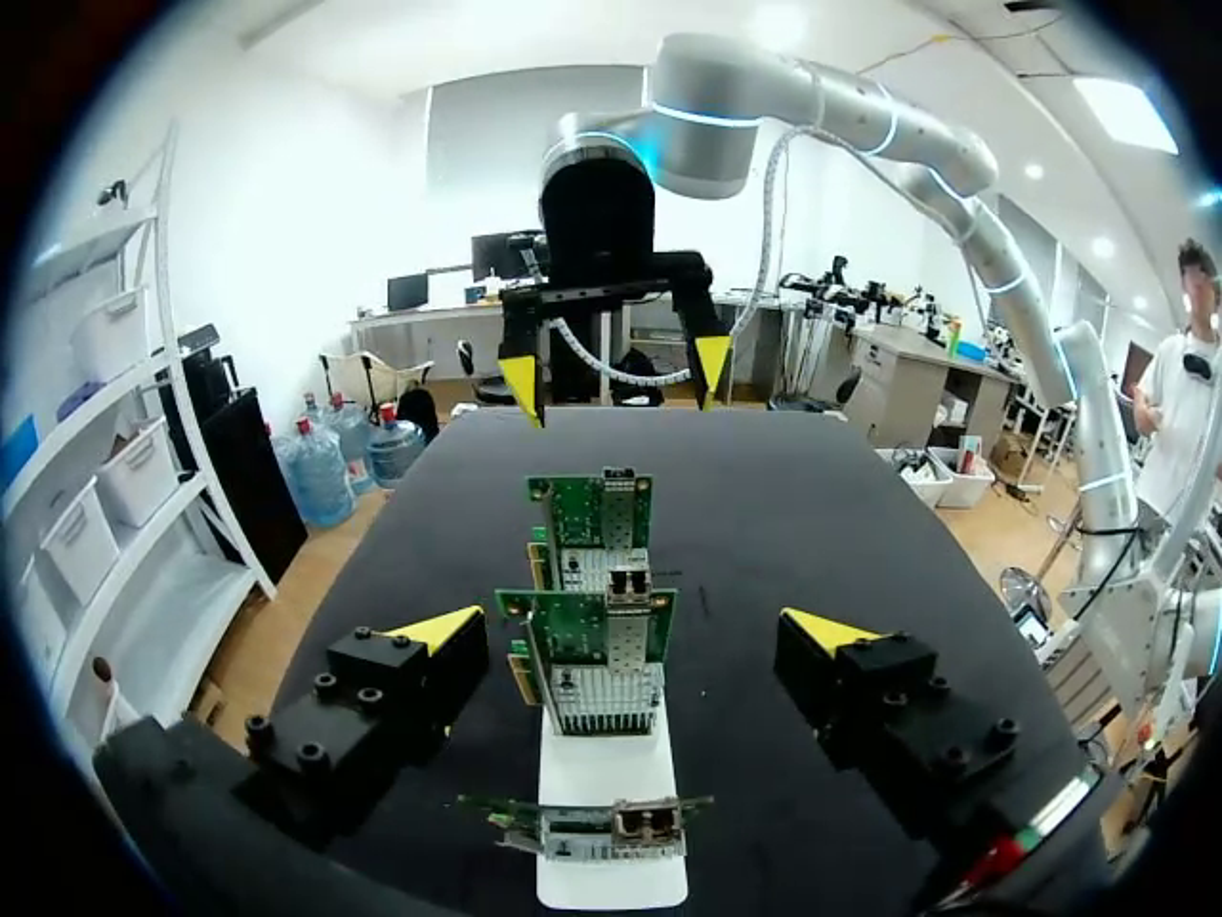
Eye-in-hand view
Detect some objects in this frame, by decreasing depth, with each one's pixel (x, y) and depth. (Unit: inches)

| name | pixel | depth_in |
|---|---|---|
| black computer monitor | [489, 253] | 89.5 |
| black computer monitor | [403, 293] | 84.8 |
| black office chair | [493, 388] | 77.9 |
| black office chair | [781, 402] | 69.3 |
| white chair | [365, 379] | 64.2 |
| white plastic bin | [965, 491] | 62.4 |
| white plastic bin | [930, 493] | 61.2 |
| blue water bottle | [319, 472] | 52.6 |
| green circuit board | [611, 509] | 8.0 |
| green circuit board | [568, 627] | 5.7 |

